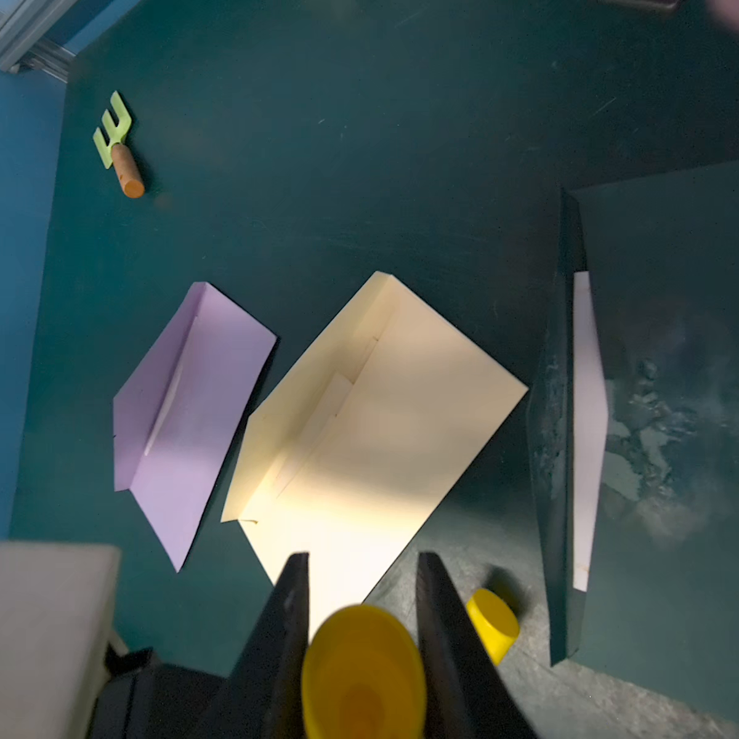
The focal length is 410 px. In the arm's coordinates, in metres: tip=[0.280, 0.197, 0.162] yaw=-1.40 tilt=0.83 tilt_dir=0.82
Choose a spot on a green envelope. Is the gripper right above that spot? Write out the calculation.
Green envelope: at (720, 415)
Going straight down, the gripper lands at: (372, 584)
Gap right in the picture ≈ 0.085 m
Gap up in the picture ≈ 0.037 m
Picture right, in the arm's axes = (cos(yaw), sin(yaw)) = (cos(-1.40), sin(-1.40)) = (0.170, -0.985)
Picture up, in the arm's axes = (-sin(yaw), cos(yaw)) = (0.985, 0.170)
Move = gap right × picture right + gap up × picture up = 0.085 × (0.170, -0.985) + 0.037 × (0.985, 0.170) = (0.051, -0.077) m
Goal = tip + move = (0.280, 0.197) + (0.051, -0.077) = (0.331, 0.120) m
Distance to move = √(0.051² + (-0.077)²) = 0.092 m
Lined up (within 0.02 m)? 0.092 ≥ 0.02, so no
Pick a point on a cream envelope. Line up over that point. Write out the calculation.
Cream envelope: at (373, 436)
Going straight down, the gripper lands at: (372, 584)
Gap right in the picture ≈ -0.092 m
Gap up in the picture ≈ 0.025 m
Picture right, in the arm's axes = (cos(yaw), sin(yaw)) = (cos(-1.40), sin(-1.40)) = (0.170, -0.985)
Picture up, in the arm's axes = (-sin(yaw), cos(yaw)) = (0.985, 0.170)
Move = gap right × picture right + gap up × picture up = -0.092 × (0.170, -0.985) + 0.025 × (0.985, 0.170) = (0.009, 0.095) m
Goal = tip + move = (0.280, 0.197) + (0.009, 0.095) = (0.289, 0.292) m
Distance to move = √(0.009² + 0.095²) = 0.095 m
Lined up before the move (within 0.02 m)? 0.095 ≥ 0.02, so no
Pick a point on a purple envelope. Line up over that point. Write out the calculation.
Purple envelope: at (188, 415)
Going straight down, the gripper lands at: (372, 584)
Gap right in the picture ≈ -0.295 m
Gap up in the picture ≈ 0.040 m
Picture right, in the arm's axes = (cos(yaw), sin(yaw)) = (cos(-1.40), sin(-1.40)) = (0.170, -0.985)
Picture up, in the arm's axes = (-sin(yaw), cos(yaw)) = (0.985, 0.170)
Move = gap right × picture right + gap up × picture up = -0.295 × (0.170, -0.985) + 0.040 × (0.985, 0.170) = (-0.011, 0.297) m
Goal = tip + move = (0.280, 0.197) + (-0.011, 0.297) = (0.269, 0.494) m
Distance to move = √((-0.011)² + 0.297²) = 0.297 m
Lined up before the move (within 0.02 m)? 0.297 ≥ 0.02, so no
